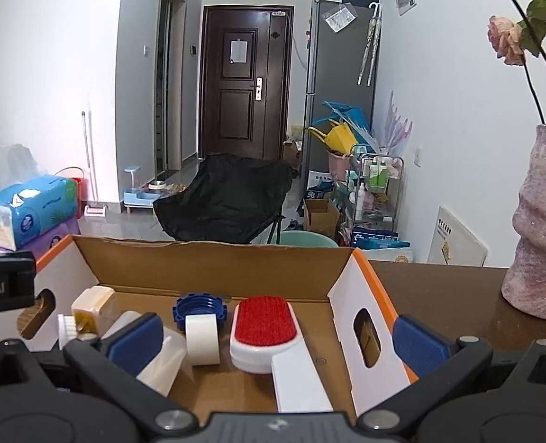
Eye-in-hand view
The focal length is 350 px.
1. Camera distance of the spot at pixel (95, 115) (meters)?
2.41m.
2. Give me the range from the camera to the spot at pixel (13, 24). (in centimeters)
211cm.
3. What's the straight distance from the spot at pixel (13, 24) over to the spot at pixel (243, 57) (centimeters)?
288cm.
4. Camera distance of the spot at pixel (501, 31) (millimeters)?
326mm.
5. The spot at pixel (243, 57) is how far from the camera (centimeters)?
423cm.
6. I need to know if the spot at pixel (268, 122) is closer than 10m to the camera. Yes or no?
Yes.
